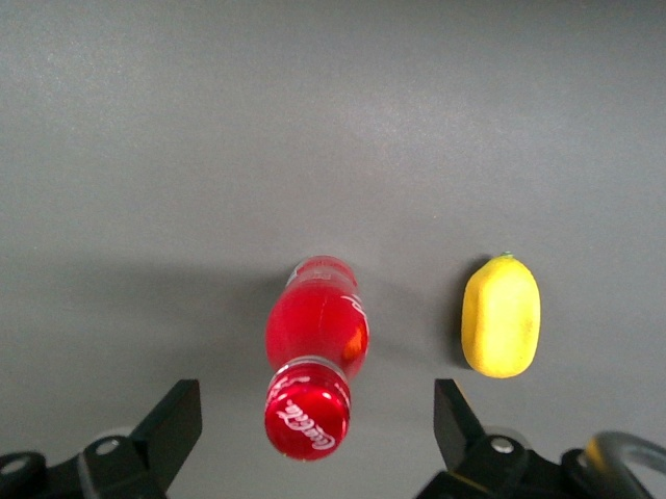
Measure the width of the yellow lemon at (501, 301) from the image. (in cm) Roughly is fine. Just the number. 5
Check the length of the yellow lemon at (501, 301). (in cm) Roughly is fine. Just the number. 9
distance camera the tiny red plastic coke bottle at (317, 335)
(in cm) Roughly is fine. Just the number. 16
